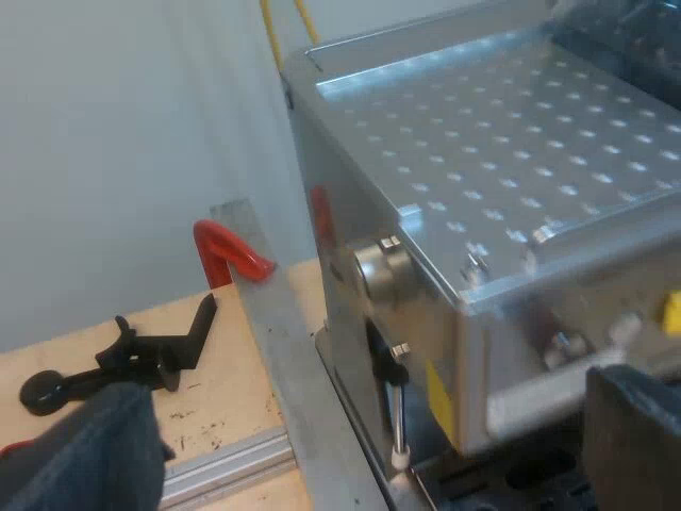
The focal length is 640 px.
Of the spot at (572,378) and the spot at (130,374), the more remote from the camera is the spot at (130,374).
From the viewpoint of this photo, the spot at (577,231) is 248 mm away.
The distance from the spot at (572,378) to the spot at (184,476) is 370 mm.
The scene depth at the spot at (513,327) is 256 mm.
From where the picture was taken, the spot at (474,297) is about 241 mm away.
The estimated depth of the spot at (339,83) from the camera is 378 mm.
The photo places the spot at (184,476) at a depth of 547 mm.
